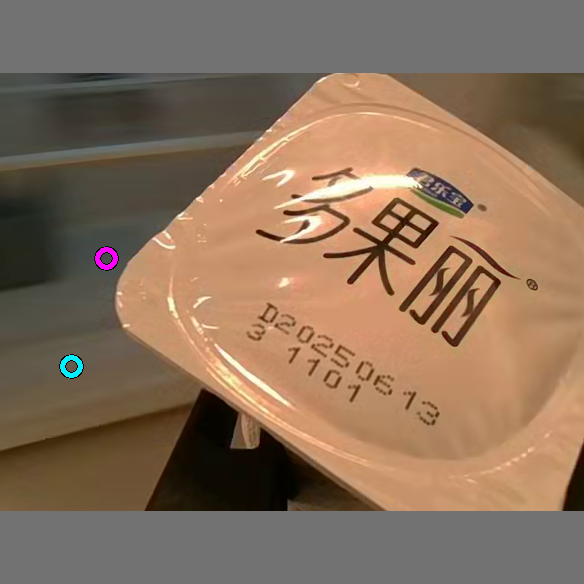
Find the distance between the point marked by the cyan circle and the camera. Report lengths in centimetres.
It's roughly 43.6 cm from the lens.
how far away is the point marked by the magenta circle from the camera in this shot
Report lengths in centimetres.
Estimated at 52.2 cm.
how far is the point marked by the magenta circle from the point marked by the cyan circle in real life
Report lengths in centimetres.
roughly 12.5 cm
